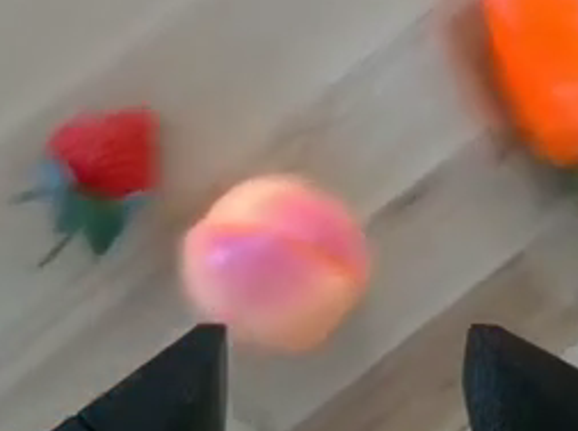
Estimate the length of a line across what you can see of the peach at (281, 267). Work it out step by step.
True span ≈ 5.0 cm
Endpoints: (215, 202), (338, 324)
Apparent span = sqrt((338 - 215)^2 + (324 - 202)^2) = 173 px
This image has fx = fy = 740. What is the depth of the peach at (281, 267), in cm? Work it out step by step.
Depth = focal length * true span / apparent span = 740 * 5.0 / 173 = 21.4 cm
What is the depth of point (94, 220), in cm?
20.1
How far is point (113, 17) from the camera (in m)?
0.223
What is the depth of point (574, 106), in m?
0.224
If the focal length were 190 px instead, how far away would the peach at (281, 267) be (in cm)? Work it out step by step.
Depth = focal length * true span / apparent span = 190 * 5.0 / 173 = 5.5 cm
